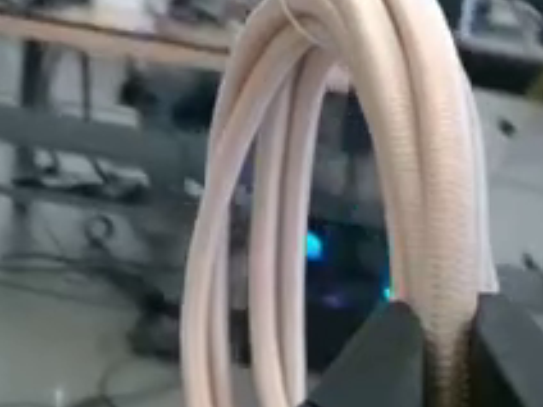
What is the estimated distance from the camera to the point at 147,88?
302.7 centimetres

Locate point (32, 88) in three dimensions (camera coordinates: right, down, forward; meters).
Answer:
(-0.916, -0.448, 3.290)

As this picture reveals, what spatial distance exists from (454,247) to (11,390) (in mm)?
2343

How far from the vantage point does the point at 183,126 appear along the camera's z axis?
9.810 feet

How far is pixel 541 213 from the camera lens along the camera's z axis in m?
3.694

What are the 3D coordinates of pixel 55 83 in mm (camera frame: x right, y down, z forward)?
(-881, -498, 3495)

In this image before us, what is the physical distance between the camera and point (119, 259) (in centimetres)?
322.8

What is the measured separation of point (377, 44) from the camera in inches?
4.22

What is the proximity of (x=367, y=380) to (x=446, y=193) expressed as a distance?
0.031 m

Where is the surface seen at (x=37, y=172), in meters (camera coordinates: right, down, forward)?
(-0.884, -0.119, 3.252)

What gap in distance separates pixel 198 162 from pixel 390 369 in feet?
8.680

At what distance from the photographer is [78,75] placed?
11.585 feet

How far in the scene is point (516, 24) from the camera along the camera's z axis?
2.744m

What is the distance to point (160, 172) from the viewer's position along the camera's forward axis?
108.16 inches

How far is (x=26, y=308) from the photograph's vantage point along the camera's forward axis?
275.3 centimetres

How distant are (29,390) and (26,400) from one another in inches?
1.83
